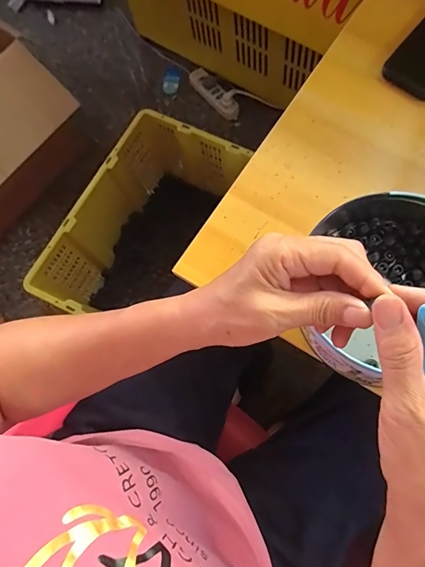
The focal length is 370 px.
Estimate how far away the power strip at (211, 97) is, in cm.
111.8
